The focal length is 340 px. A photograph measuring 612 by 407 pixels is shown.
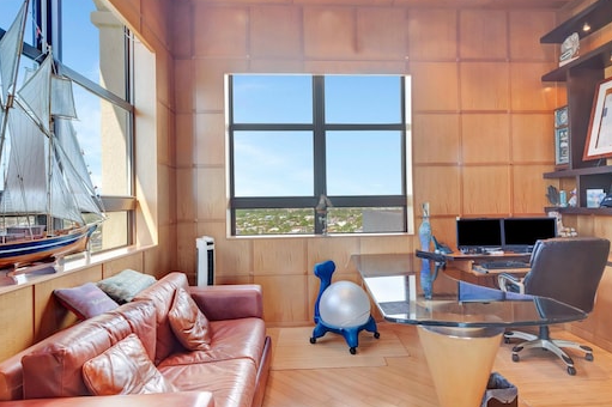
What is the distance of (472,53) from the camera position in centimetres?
396

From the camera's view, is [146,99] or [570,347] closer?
[570,347]

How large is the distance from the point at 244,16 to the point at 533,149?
3745 mm

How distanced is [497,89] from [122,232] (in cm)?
439

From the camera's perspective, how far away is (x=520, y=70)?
397 cm

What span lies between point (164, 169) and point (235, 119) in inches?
41.3

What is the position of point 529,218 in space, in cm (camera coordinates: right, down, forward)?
(241, 16, 355)

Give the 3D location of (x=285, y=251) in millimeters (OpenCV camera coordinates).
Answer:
(-224, 552, 3907)

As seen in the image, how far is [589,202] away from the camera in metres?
3.42

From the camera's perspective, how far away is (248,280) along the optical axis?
3890 mm

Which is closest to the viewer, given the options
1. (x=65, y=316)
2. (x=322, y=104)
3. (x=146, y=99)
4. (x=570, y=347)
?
(x=65, y=316)

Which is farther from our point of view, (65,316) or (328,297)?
(328,297)

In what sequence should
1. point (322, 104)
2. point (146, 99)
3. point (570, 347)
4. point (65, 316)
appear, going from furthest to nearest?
point (322, 104) → point (146, 99) → point (570, 347) → point (65, 316)

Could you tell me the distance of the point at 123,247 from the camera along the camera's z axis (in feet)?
10.9

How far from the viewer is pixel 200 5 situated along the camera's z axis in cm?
393

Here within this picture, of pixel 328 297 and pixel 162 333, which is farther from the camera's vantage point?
pixel 328 297

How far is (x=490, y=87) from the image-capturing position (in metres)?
3.96

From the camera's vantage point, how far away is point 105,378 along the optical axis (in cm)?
146

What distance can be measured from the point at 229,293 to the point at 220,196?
132cm

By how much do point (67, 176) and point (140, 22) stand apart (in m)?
1.86

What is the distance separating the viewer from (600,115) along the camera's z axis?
337 centimetres

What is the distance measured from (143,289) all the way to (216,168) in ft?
5.70

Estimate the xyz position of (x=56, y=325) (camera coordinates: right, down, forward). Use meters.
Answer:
(-1.42, 0.69, 2.03)
